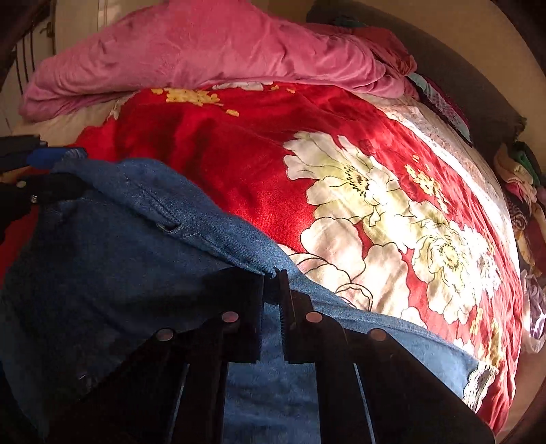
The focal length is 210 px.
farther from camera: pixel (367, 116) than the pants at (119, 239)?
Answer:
Yes
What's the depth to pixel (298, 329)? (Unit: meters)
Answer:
0.073 meters, roughly.
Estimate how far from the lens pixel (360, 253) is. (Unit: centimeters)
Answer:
About 15.6 centimeters from the camera.
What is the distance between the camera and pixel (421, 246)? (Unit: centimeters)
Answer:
Its depth is about 17.8 centimeters.
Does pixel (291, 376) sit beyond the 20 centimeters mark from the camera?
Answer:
No
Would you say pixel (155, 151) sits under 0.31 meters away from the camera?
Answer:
Yes
